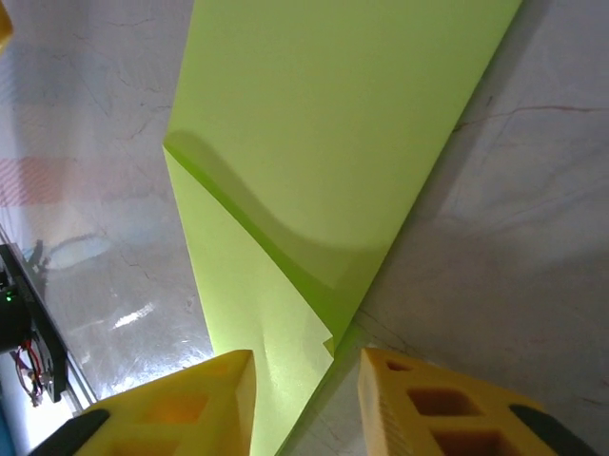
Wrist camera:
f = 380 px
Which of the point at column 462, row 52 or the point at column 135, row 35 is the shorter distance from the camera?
point at column 462, row 52
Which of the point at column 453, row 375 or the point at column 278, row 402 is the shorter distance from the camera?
point at column 453, row 375
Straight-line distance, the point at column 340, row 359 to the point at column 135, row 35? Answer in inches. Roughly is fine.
6
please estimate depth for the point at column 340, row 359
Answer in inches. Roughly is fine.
4
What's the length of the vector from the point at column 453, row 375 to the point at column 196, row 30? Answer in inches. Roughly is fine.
5
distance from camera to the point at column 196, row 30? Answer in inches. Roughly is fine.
5
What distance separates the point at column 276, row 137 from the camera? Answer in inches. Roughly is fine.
4
